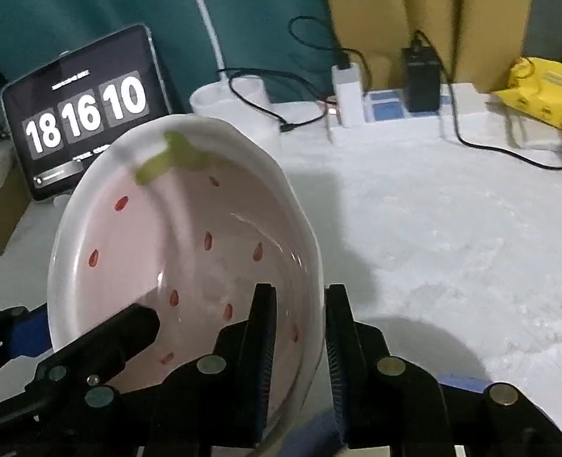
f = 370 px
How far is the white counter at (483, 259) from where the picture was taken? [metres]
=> 0.283
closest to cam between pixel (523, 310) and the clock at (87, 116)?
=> pixel (523, 310)
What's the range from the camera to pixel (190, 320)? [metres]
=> 0.157
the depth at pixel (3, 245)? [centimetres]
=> 43.1
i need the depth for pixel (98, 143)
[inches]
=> 17.1
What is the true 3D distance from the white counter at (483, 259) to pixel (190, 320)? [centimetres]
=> 24.7
